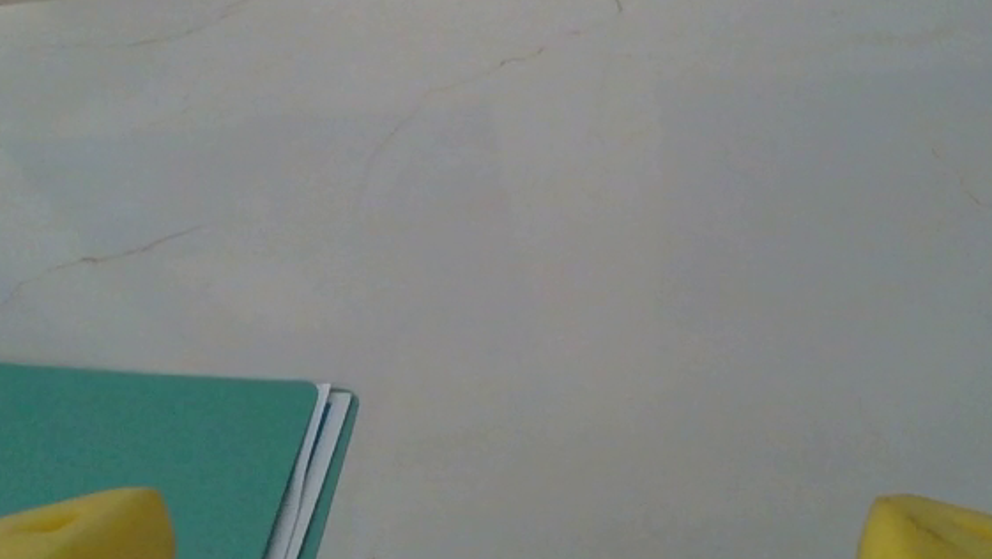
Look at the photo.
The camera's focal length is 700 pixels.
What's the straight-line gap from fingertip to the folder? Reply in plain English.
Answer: The folder sits 12.9 cm from the gripper's fingertips.
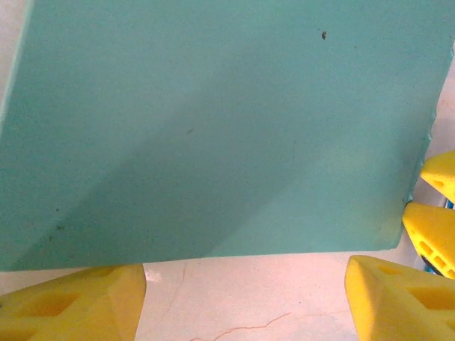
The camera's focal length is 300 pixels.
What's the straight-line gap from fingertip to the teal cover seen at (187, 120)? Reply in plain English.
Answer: The teal cover sits 5.3 cm from the gripper's fingertips.
